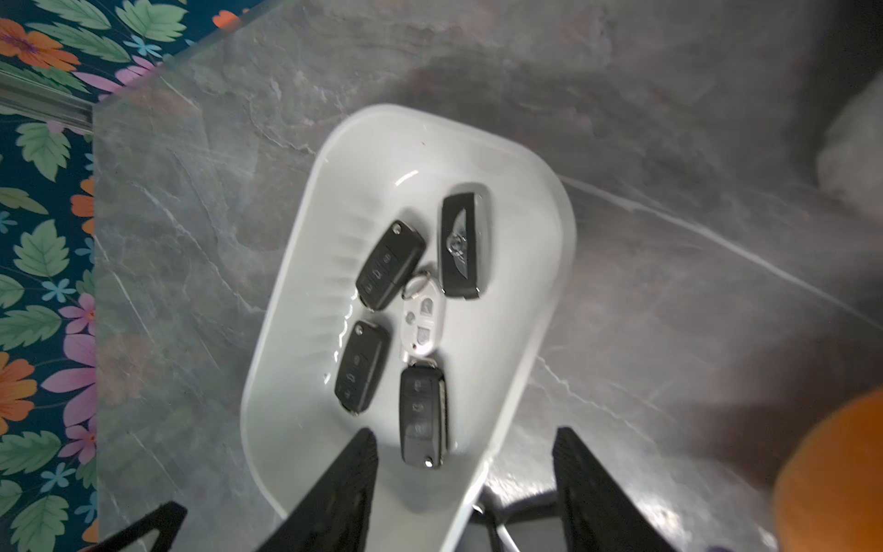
**Question:** How far to the left or right of where the gripper is pointing is the storage box seen at [282, 415]?
**Answer:** left: 11.8 cm

**Question:** Depth estimate for the storage box seen at [282, 415], please.
**Answer:** roughly 21.1 cm

